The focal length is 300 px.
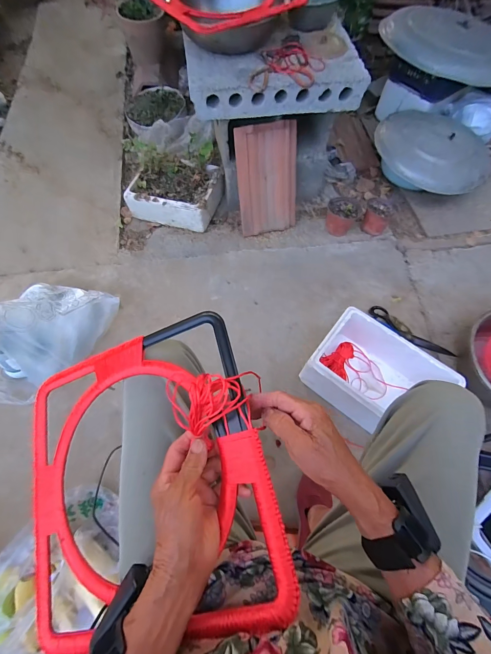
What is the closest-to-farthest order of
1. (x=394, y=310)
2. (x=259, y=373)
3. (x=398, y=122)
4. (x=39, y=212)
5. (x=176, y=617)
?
(x=176, y=617), (x=259, y=373), (x=394, y=310), (x=39, y=212), (x=398, y=122)

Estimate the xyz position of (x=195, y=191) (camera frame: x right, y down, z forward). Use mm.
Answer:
(-181, -493, 1101)

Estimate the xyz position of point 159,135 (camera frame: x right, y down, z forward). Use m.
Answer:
(-0.356, -0.791, 1.247)

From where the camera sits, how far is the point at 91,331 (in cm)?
85.3

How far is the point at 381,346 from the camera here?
33.90 inches

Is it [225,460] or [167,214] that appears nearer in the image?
[225,460]

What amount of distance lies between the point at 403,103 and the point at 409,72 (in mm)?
111

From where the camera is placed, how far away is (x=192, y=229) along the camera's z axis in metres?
1.127

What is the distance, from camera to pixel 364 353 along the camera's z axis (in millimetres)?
916

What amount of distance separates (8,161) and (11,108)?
0.388 metres

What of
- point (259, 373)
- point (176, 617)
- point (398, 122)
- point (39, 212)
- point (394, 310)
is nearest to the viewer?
point (176, 617)

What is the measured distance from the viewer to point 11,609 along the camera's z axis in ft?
1.804

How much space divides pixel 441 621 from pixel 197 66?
114.5 cm

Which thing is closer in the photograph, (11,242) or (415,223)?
(11,242)

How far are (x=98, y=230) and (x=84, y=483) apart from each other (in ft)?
2.771

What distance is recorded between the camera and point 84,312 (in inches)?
32.54

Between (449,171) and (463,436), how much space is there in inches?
45.76

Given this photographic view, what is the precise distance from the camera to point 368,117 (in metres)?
1.496

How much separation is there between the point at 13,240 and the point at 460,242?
167.2 cm

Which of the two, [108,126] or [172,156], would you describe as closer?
[172,156]

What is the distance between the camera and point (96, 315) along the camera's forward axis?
34.16 inches

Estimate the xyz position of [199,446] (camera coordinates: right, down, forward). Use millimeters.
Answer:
(-51, 131, 330)

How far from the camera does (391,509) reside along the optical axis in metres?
0.285
